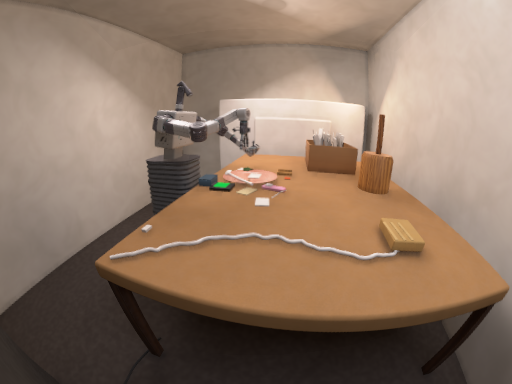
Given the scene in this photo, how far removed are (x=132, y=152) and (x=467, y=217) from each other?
11.786 feet

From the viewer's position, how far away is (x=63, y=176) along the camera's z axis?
4.730 feet

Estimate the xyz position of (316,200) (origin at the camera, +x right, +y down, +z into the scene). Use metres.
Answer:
(0.369, 0.052, 1.233)

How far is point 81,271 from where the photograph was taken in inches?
53.80

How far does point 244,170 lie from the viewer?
1.83m

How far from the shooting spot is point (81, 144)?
163.0 cm

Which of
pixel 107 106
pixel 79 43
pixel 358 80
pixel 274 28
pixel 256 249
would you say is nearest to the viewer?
pixel 256 249

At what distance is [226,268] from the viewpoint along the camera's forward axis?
0.65 m

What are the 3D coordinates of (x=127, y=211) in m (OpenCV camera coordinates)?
(-1.768, 0.268, 2.480)

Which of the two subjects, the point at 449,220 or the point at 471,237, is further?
the point at 449,220

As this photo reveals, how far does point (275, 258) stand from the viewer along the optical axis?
0.70 meters

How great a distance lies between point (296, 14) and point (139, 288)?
2920 millimetres

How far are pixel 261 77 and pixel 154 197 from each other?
2718 millimetres

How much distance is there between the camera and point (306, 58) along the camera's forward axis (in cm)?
292.2

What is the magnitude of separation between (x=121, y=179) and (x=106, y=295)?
161.1cm

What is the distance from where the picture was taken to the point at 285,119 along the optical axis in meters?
3.00

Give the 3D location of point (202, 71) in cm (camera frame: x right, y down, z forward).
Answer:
(-98.4, -221.6, 329.9)

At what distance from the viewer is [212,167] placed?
12.726ft

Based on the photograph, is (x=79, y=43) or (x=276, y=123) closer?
(x=79, y=43)

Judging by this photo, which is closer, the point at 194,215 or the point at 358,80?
the point at 194,215

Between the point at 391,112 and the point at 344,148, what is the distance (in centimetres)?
112.6

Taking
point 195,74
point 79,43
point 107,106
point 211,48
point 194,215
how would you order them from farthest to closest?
point 195,74, point 211,48, point 107,106, point 79,43, point 194,215

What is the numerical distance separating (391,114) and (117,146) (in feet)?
11.49
